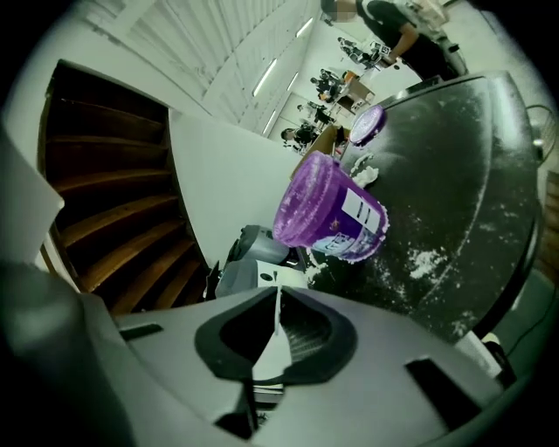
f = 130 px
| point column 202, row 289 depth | 140.4 cm. |
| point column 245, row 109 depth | 273.4 cm. |
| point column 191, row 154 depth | 117.5 cm. |
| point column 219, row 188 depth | 132.5 cm. |
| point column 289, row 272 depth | 62.0 cm. |
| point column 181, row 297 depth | 105.7 cm. |
